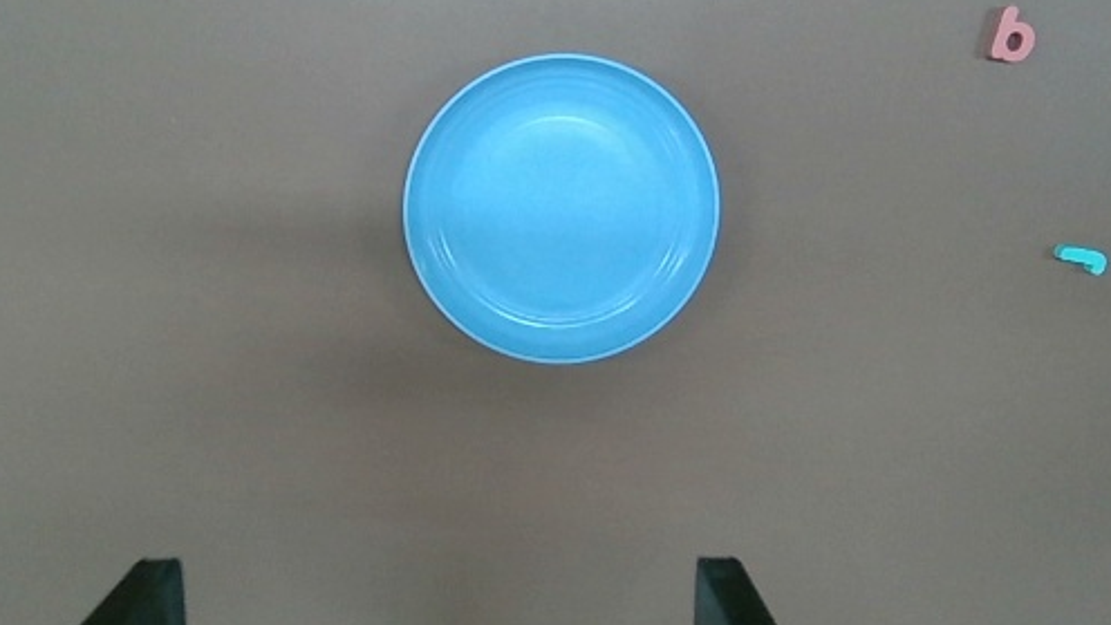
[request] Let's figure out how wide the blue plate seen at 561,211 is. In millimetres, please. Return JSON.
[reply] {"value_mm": 198}
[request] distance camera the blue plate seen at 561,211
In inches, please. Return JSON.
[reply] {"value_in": 22.1}
